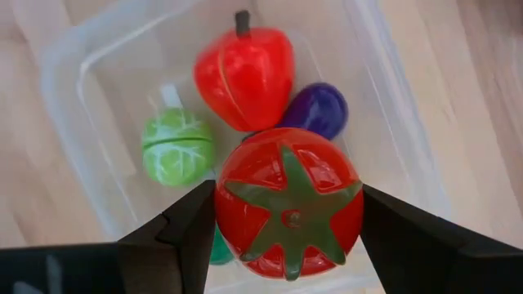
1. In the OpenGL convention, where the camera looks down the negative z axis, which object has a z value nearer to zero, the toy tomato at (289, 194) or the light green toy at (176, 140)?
the toy tomato
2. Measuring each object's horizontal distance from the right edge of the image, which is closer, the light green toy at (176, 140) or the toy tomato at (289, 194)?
the toy tomato
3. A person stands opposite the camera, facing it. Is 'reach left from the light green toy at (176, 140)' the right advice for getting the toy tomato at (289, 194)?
yes
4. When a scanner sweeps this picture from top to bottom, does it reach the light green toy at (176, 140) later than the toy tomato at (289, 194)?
no
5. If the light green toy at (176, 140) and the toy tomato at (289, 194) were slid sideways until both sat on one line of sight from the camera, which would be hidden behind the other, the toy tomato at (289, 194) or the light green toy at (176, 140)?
the light green toy
